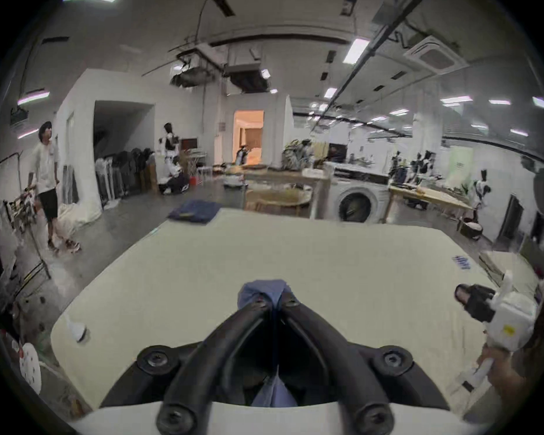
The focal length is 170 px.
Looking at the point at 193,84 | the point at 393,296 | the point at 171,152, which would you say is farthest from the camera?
the point at 193,84

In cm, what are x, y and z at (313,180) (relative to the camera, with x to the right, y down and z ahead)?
(39.7, -35.2, 153.3)

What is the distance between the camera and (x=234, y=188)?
12.889ft

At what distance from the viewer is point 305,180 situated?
1582 millimetres

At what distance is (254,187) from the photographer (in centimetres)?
215.6

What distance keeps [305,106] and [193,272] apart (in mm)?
8504

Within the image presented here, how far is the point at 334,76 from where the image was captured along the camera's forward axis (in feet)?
18.68

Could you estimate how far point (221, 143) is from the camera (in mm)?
5818

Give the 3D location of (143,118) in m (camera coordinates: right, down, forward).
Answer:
(-3.728, -2.872, 3.283)

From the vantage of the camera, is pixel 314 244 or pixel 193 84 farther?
pixel 193 84

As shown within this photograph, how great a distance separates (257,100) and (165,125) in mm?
3926

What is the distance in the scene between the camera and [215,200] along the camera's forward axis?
3020mm

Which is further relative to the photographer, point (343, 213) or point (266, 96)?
point (266, 96)

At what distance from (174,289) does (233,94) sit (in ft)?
23.11

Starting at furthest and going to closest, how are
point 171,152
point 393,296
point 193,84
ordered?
point 193,84
point 171,152
point 393,296

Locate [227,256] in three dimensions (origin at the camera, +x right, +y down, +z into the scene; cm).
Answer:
(-17.3, 15.0, 62.1)

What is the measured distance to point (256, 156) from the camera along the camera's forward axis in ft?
20.69

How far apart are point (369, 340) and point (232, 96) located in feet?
23.94

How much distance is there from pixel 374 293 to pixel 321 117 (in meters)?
8.33

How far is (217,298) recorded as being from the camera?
1.422 feet

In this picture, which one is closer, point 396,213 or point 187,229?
point 187,229

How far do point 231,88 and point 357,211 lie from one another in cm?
665.9

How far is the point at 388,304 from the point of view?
0.41m
